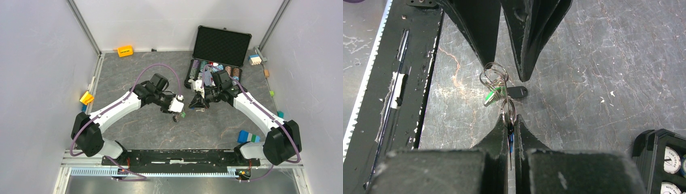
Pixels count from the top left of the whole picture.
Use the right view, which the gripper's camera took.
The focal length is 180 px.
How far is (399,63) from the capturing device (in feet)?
1.133

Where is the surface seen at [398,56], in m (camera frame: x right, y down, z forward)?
(-0.231, -0.083, 0.349)

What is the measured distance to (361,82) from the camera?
0.336 metres

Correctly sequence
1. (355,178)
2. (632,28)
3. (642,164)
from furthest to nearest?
1. (632,28)
2. (355,178)
3. (642,164)

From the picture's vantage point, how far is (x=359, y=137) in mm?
308

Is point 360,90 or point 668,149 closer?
point 668,149

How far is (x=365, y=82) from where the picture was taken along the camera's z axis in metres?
0.336

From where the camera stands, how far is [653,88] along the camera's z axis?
0.332 m

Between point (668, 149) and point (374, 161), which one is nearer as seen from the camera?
point (668, 149)

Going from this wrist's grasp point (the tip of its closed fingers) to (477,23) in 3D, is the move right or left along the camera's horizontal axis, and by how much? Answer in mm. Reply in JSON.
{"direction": "left", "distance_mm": 29}

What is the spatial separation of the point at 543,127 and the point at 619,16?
0.294 m

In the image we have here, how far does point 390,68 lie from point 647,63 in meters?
0.511

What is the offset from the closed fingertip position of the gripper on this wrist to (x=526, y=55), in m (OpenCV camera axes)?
(0.011, -0.049, -0.015)

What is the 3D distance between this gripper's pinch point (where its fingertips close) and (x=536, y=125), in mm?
174

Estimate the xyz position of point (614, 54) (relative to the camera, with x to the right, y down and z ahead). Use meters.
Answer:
(0.205, -0.087, 0.351)

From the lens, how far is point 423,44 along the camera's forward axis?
1.178ft

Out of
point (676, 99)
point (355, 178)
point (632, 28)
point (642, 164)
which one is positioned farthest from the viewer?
point (632, 28)

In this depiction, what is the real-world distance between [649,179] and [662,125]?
0.129 m

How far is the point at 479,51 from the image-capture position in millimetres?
158

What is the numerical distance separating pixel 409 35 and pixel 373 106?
0.157 m

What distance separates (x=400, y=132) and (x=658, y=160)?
16.33 inches

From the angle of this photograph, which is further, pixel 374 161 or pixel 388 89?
pixel 388 89

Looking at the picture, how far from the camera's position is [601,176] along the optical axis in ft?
0.102

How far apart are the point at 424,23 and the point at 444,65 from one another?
111mm

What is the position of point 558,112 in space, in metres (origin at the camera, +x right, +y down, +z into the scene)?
(0.082, 0.028, 0.321)

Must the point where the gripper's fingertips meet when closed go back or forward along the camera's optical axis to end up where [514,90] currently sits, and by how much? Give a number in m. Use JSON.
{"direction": "forward", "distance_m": 0.179}

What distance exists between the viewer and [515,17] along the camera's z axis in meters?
0.104
